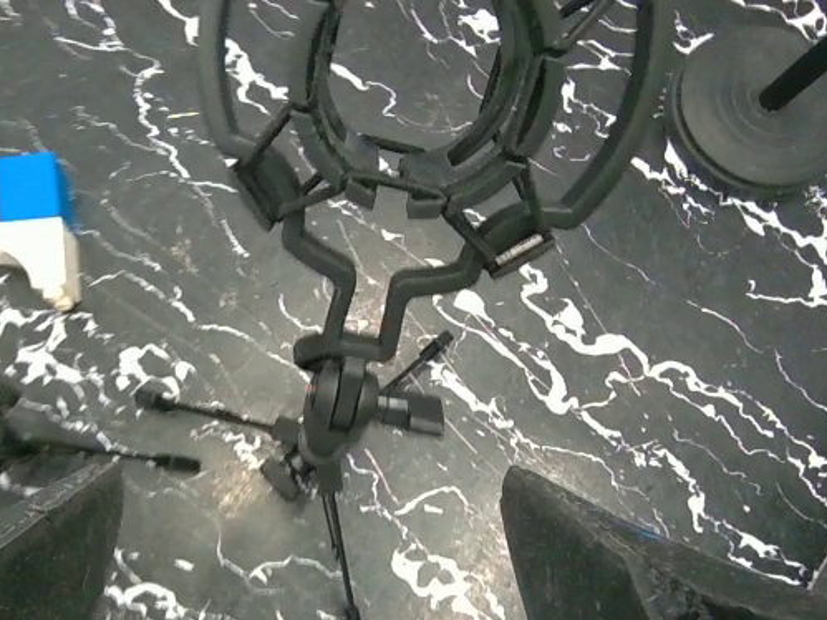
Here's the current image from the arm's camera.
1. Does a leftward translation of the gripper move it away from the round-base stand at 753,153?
Yes.
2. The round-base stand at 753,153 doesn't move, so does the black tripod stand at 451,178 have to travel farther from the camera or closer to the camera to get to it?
Farther.
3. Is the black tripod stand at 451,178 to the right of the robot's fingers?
Yes.
